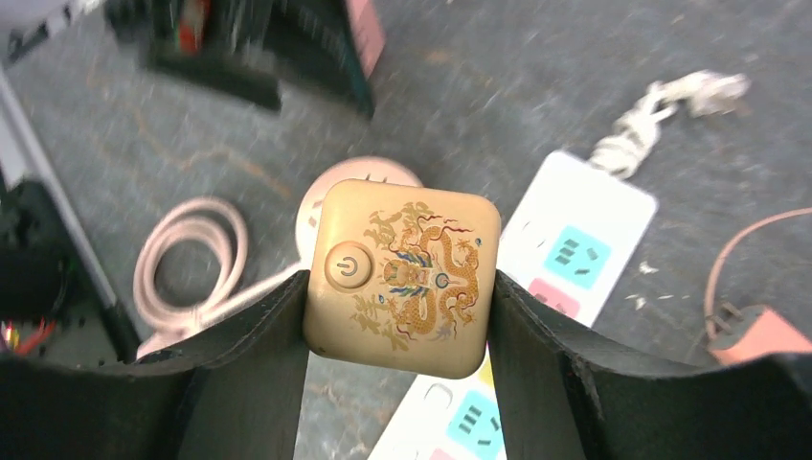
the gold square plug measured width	5 cm
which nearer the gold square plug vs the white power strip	the gold square plug
